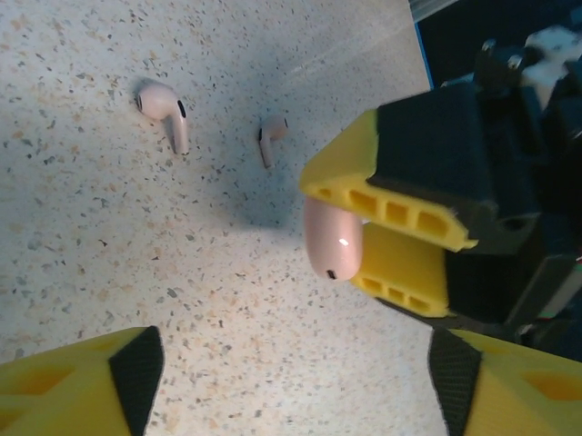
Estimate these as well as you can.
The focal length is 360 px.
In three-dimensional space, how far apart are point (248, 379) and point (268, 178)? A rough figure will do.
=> 11 centimetres.
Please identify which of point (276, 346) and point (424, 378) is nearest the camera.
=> Point (276, 346).
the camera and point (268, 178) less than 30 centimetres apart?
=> Yes.
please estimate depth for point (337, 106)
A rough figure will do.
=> 31 centimetres.
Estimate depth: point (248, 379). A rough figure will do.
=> 17 centimetres.
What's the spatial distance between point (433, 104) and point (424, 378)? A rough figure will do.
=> 29 centimetres.
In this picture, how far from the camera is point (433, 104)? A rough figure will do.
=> 12 centimetres.
